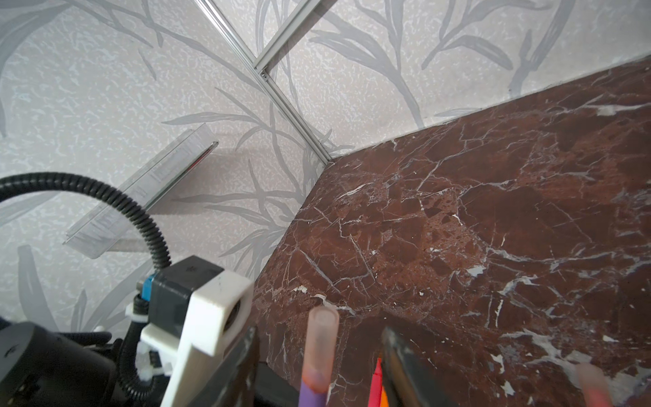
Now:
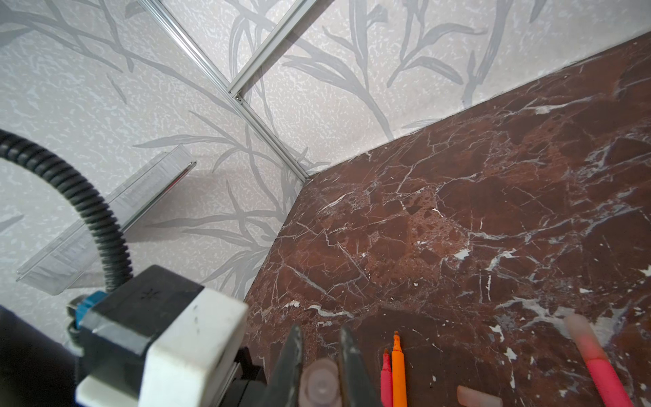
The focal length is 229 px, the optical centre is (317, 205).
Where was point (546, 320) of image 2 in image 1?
[556, 362]
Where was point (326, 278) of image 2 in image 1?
[334, 270]
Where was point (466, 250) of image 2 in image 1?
[481, 267]
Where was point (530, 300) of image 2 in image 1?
[542, 336]
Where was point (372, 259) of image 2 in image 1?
[381, 259]
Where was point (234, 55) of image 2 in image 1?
[260, 28]
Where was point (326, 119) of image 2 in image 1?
[352, 101]
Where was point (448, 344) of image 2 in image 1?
[444, 362]
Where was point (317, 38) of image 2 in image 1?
[347, 12]
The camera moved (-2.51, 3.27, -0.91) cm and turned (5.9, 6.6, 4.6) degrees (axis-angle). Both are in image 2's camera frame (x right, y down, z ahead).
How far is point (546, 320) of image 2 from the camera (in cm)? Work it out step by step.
Match in image 1: (556, 362)
Lens distortion: small, but non-square pixels can throw off triangulation
Depth by eye ≈ 23.6 cm
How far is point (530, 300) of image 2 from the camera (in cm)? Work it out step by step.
Match in image 1: (542, 336)
Lens distortion: small, but non-square pixels can throw off triangulation
Depth by eye ≈ 25.3 cm
